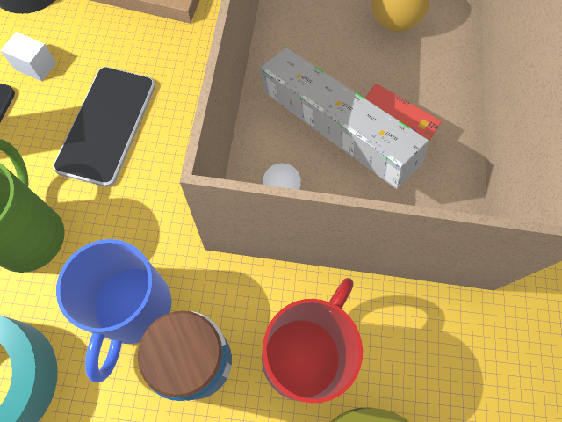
depth to pixel 175,250: 493 millimetres
camera-to-block at 28,56 distance: 529 millimetres
camera-to-phone at 104,127 distance: 530 millimetres
the jar at 184,356-the mug at 111,298 closer to camera: the jar
camera range to pixel 385,31: 602 millimetres
pixel 402,161 range from camera: 441 millimetres
closest between pixel 381,81 and pixel 1,169: pixel 1,169
